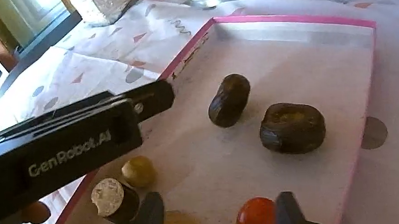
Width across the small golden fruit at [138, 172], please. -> about 1.0 inches
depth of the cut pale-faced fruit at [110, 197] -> about 7.7 inches
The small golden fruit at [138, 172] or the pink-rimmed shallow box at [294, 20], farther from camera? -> the pink-rimmed shallow box
